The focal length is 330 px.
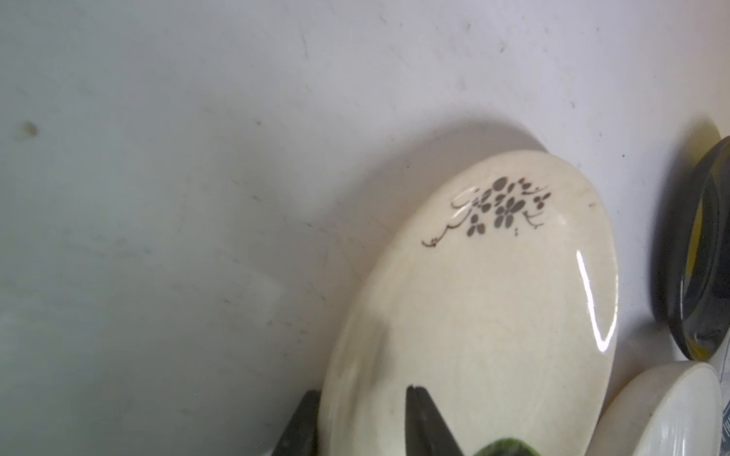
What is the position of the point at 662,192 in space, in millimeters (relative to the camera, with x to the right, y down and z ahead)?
(188, -21, 204)

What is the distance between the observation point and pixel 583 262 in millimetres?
143

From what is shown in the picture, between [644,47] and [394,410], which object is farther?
[644,47]

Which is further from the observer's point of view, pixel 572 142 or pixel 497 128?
pixel 572 142

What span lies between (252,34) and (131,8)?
0.076 ft

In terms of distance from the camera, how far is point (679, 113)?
0.669 ft

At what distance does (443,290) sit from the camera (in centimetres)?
10.9

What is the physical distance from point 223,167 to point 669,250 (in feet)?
0.826

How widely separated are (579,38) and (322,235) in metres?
0.141

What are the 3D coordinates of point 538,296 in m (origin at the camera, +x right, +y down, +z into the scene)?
(0.072, 0.027, 0.136)

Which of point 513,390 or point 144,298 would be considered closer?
point 144,298

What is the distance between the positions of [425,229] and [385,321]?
2.8 cm

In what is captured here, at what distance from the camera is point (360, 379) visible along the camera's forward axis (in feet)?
0.312

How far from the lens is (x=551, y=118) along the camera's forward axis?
5.39 inches

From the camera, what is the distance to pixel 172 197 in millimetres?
71

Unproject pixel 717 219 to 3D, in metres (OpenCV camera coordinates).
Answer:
(0.269, -0.006, 0.248)

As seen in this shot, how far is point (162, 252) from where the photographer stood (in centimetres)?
7.2

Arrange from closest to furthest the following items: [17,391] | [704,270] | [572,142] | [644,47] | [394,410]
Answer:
[17,391] < [394,410] < [572,142] < [644,47] < [704,270]

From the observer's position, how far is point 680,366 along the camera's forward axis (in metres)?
0.189

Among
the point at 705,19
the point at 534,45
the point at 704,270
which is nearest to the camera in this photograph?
the point at 534,45

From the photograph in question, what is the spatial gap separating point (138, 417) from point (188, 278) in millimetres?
31

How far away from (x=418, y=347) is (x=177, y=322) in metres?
0.070

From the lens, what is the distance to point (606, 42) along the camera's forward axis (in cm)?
15.2
